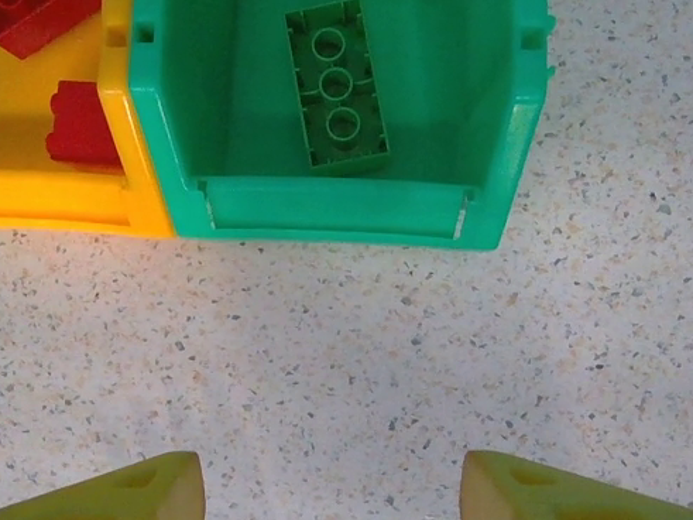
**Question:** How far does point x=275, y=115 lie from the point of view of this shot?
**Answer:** approximately 9.3 inches

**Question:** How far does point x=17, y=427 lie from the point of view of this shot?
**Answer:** approximately 9.6 inches

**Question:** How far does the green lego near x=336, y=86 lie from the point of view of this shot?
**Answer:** approximately 8.7 inches

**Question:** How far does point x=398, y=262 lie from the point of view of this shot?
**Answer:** approximately 9.3 inches

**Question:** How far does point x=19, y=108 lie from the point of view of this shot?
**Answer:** approximately 9.6 inches

